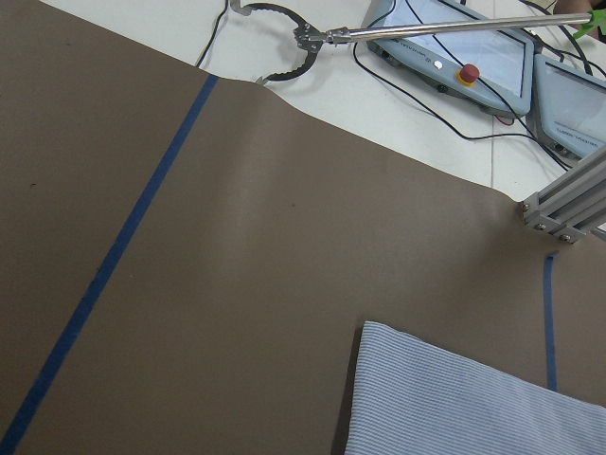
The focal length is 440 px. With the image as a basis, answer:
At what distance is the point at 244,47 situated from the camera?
25.00 inches

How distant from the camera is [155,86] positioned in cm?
42.2

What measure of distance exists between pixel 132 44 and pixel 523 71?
654 millimetres

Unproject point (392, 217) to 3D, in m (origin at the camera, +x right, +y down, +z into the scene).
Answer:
(0.088, -0.012, 0.434)

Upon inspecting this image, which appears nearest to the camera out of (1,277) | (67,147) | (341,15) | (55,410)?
(55,410)

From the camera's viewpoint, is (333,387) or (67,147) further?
(67,147)

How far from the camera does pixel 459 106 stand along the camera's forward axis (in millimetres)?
717

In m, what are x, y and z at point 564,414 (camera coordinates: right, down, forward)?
(0.225, 0.159, 0.377)

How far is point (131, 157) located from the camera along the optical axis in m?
0.379

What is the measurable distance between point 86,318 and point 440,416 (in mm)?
277

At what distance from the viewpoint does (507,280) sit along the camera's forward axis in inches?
17.31

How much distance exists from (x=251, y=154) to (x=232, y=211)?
6.7cm

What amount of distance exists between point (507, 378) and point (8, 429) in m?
0.373

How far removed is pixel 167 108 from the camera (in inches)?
16.30

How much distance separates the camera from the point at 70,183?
352 mm

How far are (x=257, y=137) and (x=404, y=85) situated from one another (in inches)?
14.51

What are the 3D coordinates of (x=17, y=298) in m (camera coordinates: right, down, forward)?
(-0.197, 0.047, 0.302)

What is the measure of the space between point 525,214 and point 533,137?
28.6 centimetres

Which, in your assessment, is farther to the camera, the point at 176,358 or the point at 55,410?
the point at 176,358

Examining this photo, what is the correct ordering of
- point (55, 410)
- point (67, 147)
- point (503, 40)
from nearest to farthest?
point (55, 410) → point (67, 147) → point (503, 40)

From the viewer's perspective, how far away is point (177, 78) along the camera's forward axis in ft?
1.428

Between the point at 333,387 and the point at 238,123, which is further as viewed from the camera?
the point at 238,123

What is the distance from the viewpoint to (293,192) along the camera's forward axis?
41.2 cm
